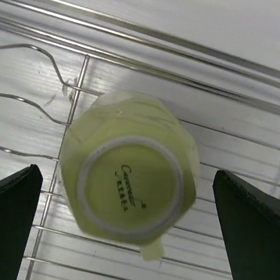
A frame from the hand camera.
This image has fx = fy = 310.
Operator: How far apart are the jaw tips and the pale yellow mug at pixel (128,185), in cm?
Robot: 1.1
